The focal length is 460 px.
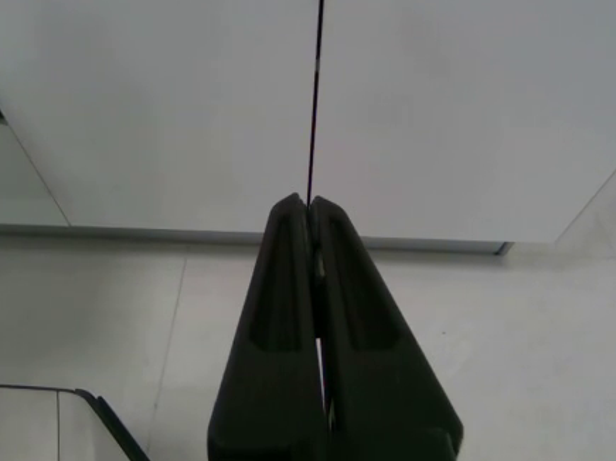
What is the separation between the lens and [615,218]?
2.863ft

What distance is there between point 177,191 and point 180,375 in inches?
10.48

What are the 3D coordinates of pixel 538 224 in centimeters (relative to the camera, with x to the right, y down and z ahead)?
(32.3, -0.9, 67.3)

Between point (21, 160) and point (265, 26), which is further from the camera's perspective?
point (21, 160)

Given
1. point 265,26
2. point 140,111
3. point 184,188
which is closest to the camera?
point 265,26

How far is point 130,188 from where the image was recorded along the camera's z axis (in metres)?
0.620

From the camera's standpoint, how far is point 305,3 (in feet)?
1.381

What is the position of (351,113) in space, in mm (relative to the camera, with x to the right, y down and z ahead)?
(48, -129, 519)

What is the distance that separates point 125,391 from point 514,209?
0.598 meters

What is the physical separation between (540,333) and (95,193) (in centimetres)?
68.9

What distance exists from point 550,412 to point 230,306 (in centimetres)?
47.8

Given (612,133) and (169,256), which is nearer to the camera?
(612,133)

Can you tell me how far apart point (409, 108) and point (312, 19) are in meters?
0.149

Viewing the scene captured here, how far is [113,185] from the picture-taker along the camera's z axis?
0.616m

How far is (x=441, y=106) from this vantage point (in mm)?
513

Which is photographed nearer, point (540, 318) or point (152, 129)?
point (152, 129)

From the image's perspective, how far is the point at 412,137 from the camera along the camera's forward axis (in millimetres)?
548

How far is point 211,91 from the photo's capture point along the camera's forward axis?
0.495 metres

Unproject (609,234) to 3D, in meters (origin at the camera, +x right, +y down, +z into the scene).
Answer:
(0.531, 0.006, 0.853)

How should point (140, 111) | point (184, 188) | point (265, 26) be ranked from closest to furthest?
point (265, 26) < point (140, 111) < point (184, 188)

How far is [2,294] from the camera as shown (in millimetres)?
726

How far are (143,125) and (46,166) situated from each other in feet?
0.553

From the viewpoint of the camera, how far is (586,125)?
0.536 meters
